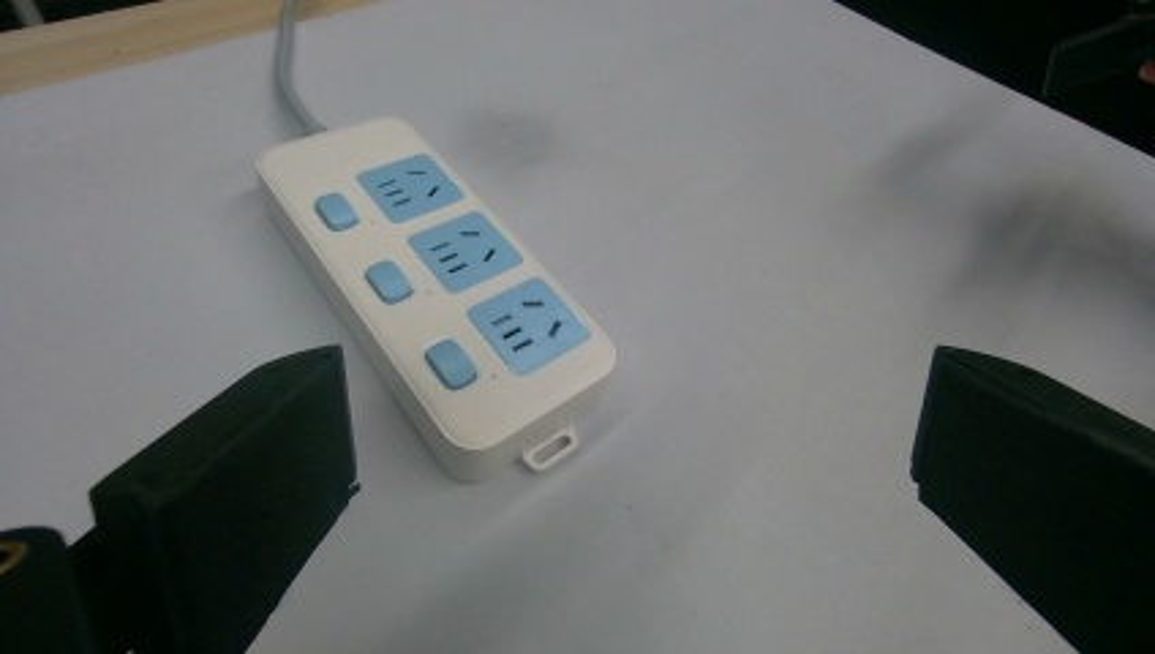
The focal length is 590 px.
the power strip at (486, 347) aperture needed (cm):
7.2
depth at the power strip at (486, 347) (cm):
20.9
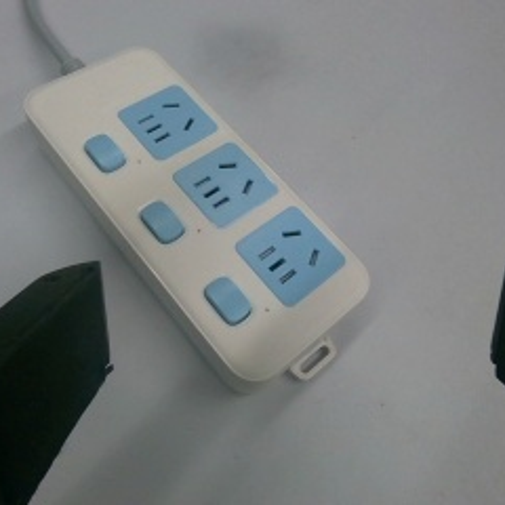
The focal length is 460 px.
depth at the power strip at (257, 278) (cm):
18.2
